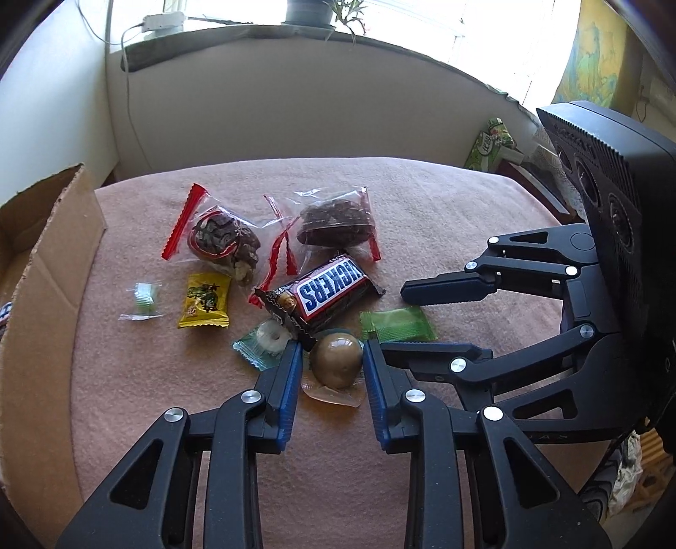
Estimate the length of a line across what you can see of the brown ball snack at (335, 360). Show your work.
Physical span: about 2.7 cm
Endpoints: (335, 333), (335, 389)
Span in the image = 389 - 333 = 56 px
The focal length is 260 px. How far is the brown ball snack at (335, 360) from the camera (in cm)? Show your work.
Depth = focal length * physical span / span in the image = 260 * 2.7 / 56 = 12.5 cm
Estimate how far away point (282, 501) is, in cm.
8.0
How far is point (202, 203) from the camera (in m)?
0.148
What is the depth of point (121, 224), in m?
0.165
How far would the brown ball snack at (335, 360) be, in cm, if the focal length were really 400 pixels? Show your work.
Depth = focal length * physical span / span in the image = 400 * 2.7 / 56 = 19.3 cm
